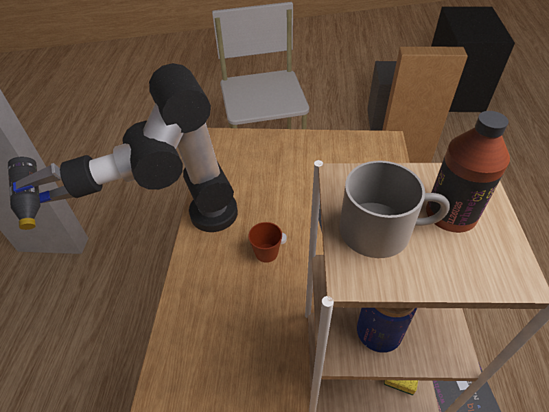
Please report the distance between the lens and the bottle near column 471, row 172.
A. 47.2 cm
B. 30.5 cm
A
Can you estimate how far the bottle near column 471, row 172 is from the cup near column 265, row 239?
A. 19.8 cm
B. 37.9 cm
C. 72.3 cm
C
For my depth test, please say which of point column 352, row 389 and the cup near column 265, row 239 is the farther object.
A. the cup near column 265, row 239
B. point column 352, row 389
A
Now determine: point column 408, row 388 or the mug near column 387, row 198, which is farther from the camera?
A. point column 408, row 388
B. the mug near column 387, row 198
A
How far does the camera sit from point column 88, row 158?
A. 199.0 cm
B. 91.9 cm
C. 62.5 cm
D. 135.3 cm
B
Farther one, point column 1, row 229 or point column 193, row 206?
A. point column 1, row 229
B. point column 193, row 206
A
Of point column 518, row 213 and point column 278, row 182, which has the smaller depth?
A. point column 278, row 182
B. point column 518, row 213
A
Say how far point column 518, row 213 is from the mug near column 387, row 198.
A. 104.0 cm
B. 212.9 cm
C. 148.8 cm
B
